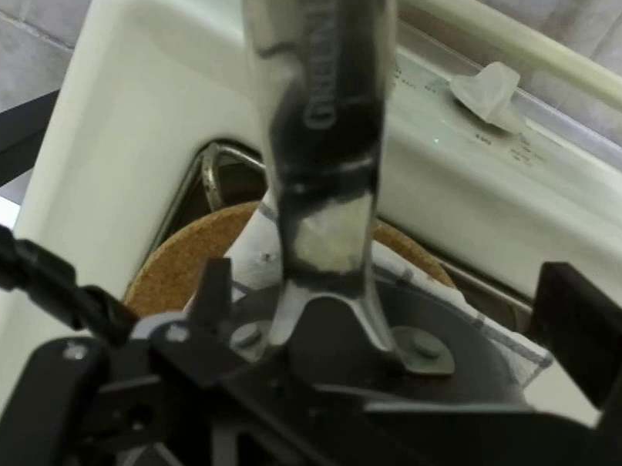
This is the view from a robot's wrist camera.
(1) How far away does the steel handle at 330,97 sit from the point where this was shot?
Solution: Seen from the camera, the steel handle at 330,97 lies at a depth of 143 millimeters.
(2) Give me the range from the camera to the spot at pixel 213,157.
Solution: The range from the camera to the spot at pixel 213,157 is 293 millimeters.
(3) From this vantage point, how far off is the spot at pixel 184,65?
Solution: Relative to the camera, the spot at pixel 184,65 sits at a depth of 272 millimeters.
